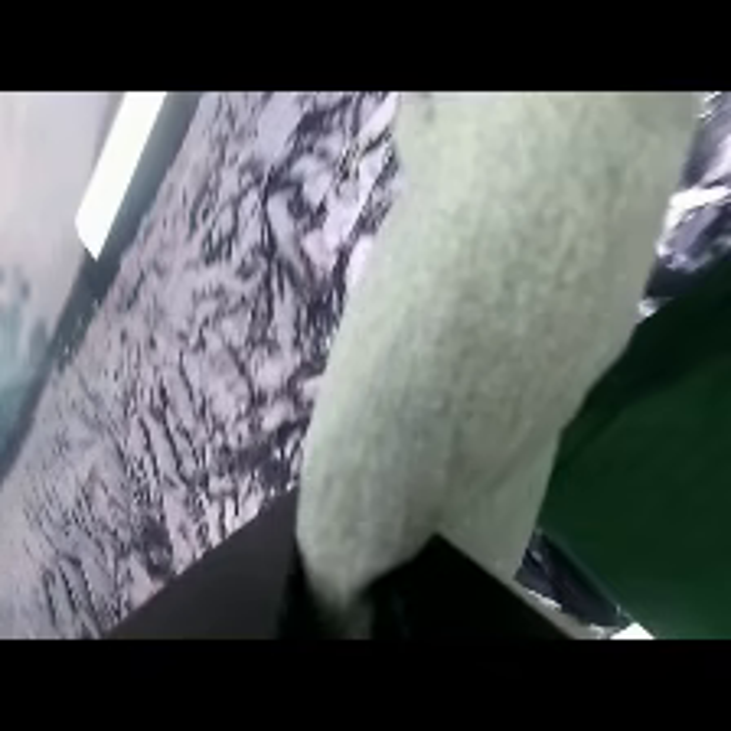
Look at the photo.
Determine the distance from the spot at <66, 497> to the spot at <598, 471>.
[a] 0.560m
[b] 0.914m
[a]
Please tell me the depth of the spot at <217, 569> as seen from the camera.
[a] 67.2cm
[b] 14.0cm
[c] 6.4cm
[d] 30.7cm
[b]
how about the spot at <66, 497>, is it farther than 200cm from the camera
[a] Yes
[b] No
[b]
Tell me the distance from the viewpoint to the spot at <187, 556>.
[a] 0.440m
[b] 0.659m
[b]
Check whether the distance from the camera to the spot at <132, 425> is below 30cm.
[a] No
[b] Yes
[a]
